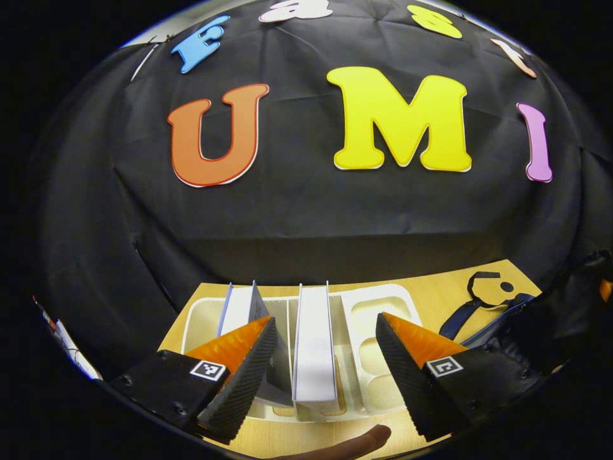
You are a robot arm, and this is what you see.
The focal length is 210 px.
Question: What distance is the desk at <440, 288> from the camera at? [centimetres] Round it. Just the number.
Answer: 45

Question: Determine whether the spot at <239, 163> is positioned at a distance of less than 70 centimeters from the camera. Return a boolean.
Answer: true

Question: Is the bookshelf at <386, 300> further away from the camera than the white book at <313, 342>? Return a boolean.
Answer: true

Question: How far into the scene is the spot at <363, 100>, counting from the camera? [centimetres] Round it. Just the number.
Answer: 34

Question: Identify whichever of the spot at <241, 348> and the spot at <248, 142> lies farther from the camera.
Answer: spot at <248, 142>

